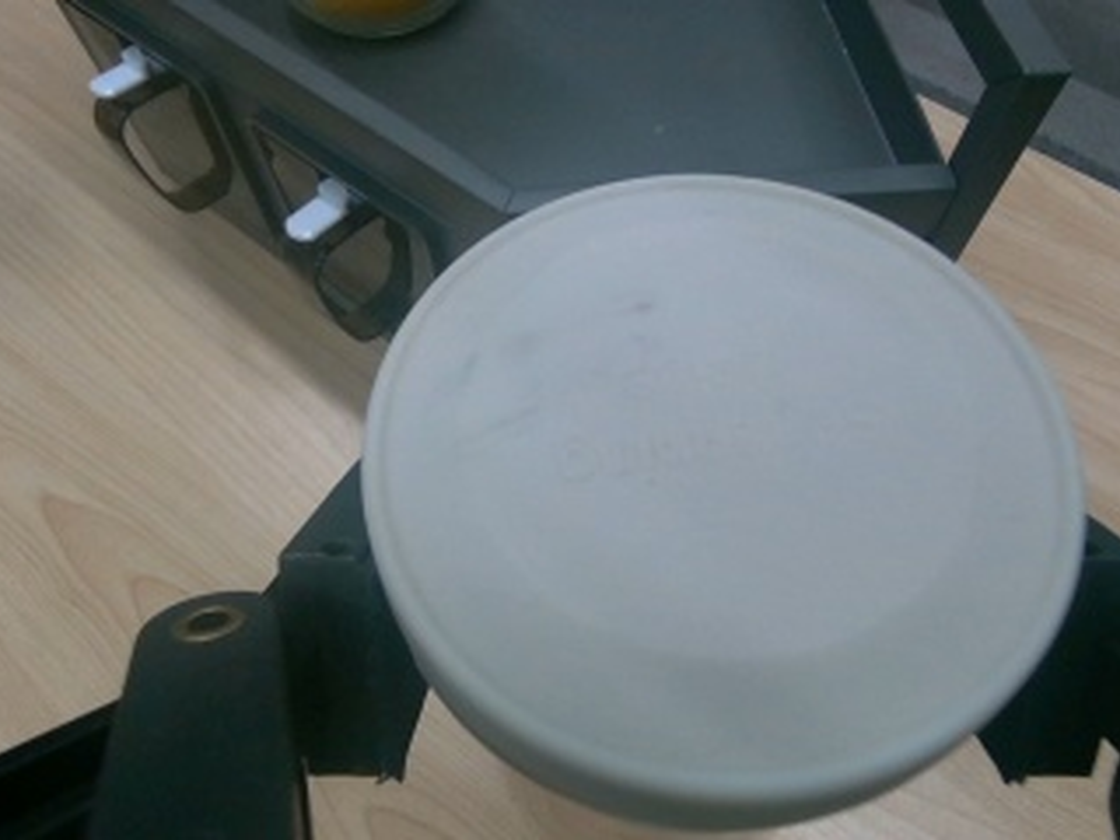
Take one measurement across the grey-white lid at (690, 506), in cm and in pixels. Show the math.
Real size ~ 6.9 cm
Endpoints: (394, 605), (1052, 386)
Apparent size = sqrt((1052 - 394)**2 + (605 - 386)**2) = 693 px
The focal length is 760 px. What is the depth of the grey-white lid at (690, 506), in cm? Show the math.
Distance from the camera = focal length * real size / apparent size = 760 * 6.9 / 693 = 7.6 cm
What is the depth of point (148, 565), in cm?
27.0
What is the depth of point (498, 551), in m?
0.070
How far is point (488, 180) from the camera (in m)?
0.190
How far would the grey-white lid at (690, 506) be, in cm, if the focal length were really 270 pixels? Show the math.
Distance from the camera = focal length * real size / apparent size = 270 * 6.9 / 693 = 2.7 cm
